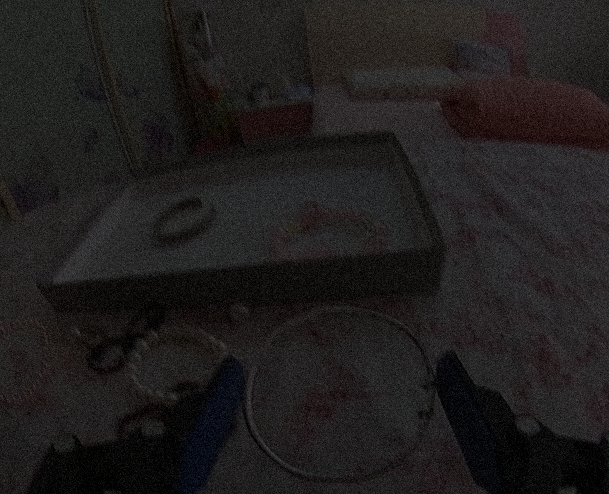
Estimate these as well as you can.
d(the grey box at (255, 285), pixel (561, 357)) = 0.187 m
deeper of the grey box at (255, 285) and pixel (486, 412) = The grey box at (255, 285)
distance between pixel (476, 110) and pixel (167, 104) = 1.770 m
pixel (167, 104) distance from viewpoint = 1.874 m
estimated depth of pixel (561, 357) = 0.139 m
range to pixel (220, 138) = 2.095 m
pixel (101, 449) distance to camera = 0.065 m
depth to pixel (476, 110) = 0.976 m
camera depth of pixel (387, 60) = 1.881 m
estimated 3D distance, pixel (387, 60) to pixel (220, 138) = 1.195 m
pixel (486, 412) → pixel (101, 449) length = 0.104 m
